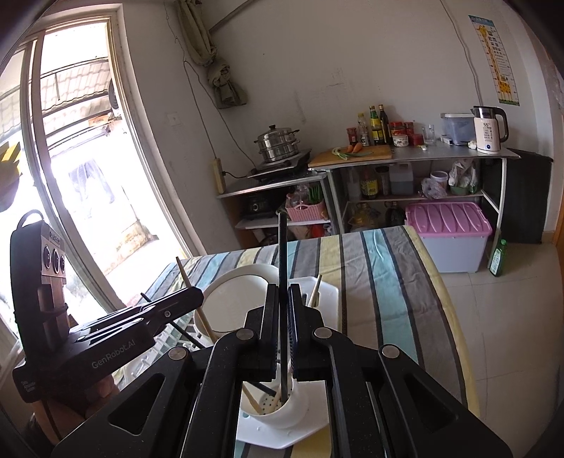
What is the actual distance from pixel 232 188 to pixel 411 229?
1.191m

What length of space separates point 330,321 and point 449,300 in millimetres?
197

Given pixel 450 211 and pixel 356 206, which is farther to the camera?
pixel 356 206

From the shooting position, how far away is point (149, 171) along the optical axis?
1.053m

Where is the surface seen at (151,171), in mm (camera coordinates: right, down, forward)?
(-748, -375, 1053)

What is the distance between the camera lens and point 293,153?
4.113ft

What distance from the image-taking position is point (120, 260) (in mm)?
2846

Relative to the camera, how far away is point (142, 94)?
2.756ft

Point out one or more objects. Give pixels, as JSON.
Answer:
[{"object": "black chopstick", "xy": [282, 246]}]

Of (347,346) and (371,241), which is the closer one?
(347,346)

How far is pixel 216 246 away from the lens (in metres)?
1.411

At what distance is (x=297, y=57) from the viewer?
111.1 cm

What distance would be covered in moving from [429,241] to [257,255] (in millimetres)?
945

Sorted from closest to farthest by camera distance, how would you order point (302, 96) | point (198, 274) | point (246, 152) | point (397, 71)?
point (198, 274)
point (397, 71)
point (302, 96)
point (246, 152)

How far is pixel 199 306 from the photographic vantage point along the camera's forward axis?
16.9 cm

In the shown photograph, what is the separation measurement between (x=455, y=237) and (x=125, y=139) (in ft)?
11.316

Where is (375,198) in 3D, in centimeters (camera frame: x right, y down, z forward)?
(62.0, -24.4, 130.5)

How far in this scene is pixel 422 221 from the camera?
104.7cm
